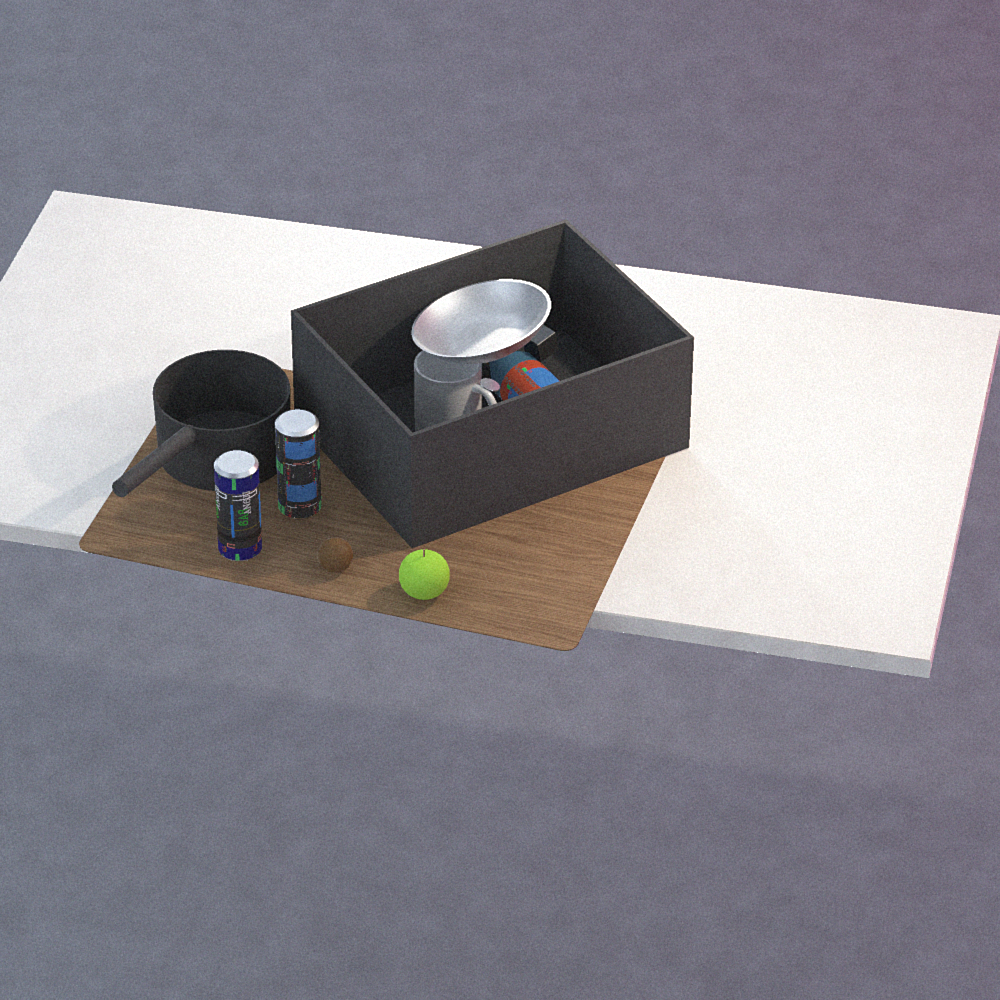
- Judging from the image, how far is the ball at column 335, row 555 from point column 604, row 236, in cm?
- I'd say 211 cm.
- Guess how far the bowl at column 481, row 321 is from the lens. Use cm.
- Looks like 477 cm.
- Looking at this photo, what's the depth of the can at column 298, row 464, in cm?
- Depth: 457 cm.
